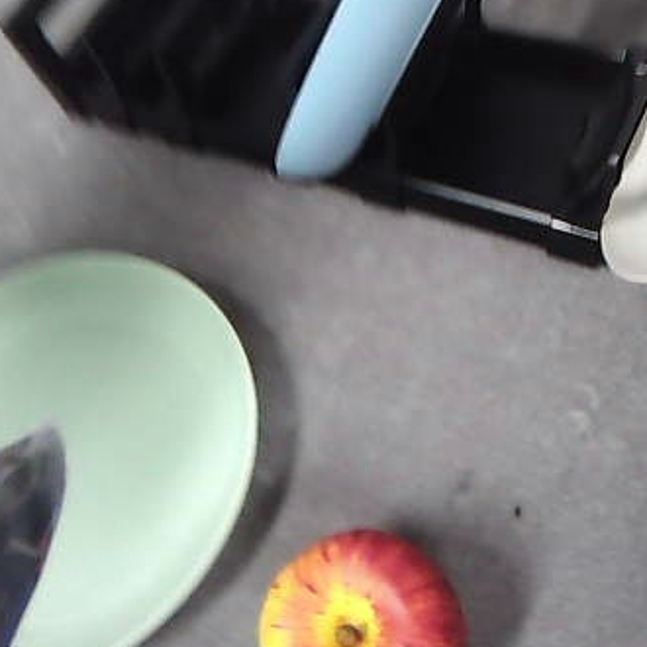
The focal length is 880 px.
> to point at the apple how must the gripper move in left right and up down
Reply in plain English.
0.001 metres left and 0.138 metres down, roughly.
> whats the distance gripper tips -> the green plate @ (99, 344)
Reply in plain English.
Distance is 0.327 metres.
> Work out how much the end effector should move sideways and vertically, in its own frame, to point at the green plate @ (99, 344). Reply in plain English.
You'd move 0.129 metres left and 0.113 metres down.
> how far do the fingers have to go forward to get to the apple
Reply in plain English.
It's 0.123 metres.
